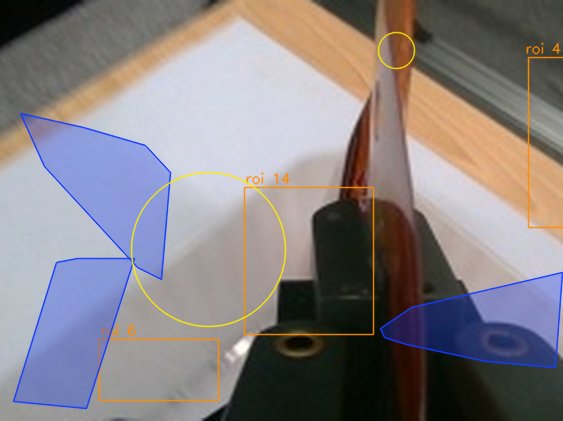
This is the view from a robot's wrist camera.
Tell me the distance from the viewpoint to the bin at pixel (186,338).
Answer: Estimated at 271 millimetres.
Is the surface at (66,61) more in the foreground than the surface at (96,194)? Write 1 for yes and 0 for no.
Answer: 0
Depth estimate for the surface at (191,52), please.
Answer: The camera is 425 millimetres from the surface at (191,52).
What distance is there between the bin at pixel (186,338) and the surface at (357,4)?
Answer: Roughly 1294 millimetres.
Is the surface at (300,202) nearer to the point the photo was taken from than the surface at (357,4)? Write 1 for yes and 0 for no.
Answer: 1
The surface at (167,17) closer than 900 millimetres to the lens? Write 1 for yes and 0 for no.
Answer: 0
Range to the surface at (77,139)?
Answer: Its depth is about 387 millimetres.
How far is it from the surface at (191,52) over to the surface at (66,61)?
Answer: Somewhere around 1009 millimetres.
